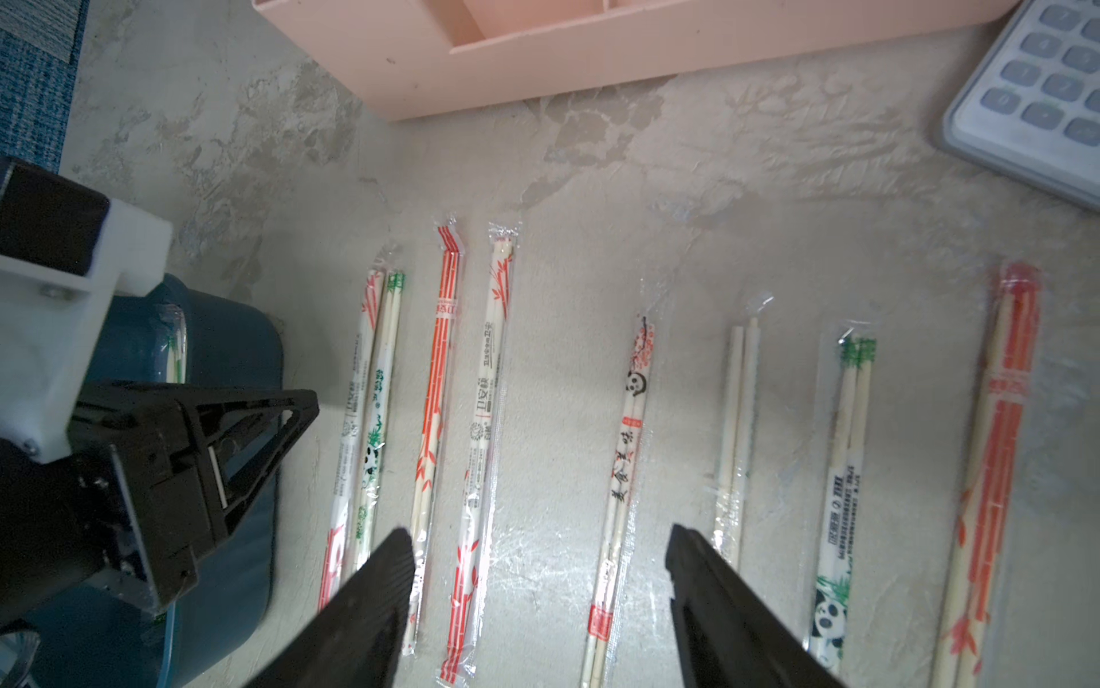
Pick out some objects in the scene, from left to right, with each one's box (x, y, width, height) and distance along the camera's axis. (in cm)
1. blue plastic bin: [27, 275, 255, 413]; 27.2 cm
2. wrapped chopsticks: [318, 261, 68, 348]; 25.0 cm
3. wrapped chopsticks: [402, 222, 61, 433]; 24.2 cm
4. wrapped chopsticks: [439, 225, 79, 460]; 22.0 cm
5. wrapped chopsticks: [580, 315, 75, 373]; 19.6 cm

